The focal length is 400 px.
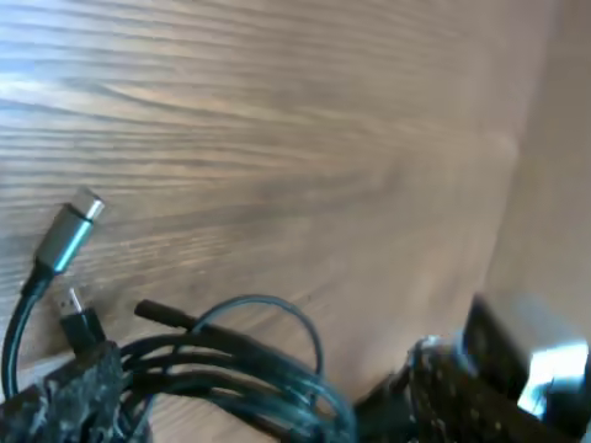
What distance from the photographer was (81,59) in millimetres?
181

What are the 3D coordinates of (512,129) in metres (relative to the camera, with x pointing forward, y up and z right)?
(0.734, 0.164, 0.386)

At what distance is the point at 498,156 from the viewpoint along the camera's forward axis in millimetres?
716

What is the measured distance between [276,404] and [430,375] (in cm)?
10.0

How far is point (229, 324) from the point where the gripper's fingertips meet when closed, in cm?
22.2

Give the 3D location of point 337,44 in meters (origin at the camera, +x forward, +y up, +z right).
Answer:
(0.317, 0.139, 0.033)

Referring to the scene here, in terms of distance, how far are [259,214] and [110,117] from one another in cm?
13.1

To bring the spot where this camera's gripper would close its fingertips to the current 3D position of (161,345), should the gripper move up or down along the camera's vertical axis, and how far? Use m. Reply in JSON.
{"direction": "down", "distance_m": 0.024}

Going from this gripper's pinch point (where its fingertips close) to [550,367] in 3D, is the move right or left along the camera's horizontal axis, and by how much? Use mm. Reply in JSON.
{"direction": "right", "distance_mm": 103}

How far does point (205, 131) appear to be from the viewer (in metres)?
0.243

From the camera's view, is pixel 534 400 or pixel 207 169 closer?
pixel 534 400

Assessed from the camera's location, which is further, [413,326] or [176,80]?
[413,326]

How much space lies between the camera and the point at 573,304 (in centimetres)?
80.2

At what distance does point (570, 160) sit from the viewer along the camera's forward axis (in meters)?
0.770

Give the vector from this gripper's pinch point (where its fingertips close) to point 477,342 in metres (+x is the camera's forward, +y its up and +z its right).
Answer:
(0.095, -0.022, 0.090)

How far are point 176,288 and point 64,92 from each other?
135 millimetres

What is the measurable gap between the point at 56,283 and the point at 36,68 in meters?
0.104

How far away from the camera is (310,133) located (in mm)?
321

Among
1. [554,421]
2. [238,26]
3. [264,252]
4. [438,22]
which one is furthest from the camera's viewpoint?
[438,22]

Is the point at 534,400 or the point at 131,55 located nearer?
the point at 534,400

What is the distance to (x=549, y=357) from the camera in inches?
6.20

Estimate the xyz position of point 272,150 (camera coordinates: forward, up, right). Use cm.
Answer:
(29.3, 5.2, -1.7)

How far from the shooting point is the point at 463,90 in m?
0.524

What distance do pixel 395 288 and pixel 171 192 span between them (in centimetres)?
37.3

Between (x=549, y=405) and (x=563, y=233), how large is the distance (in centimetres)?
76.0

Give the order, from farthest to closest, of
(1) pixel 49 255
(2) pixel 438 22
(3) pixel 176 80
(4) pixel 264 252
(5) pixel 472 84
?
(5) pixel 472 84 > (2) pixel 438 22 > (4) pixel 264 252 > (3) pixel 176 80 > (1) pixel 49 255

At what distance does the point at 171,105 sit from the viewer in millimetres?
222
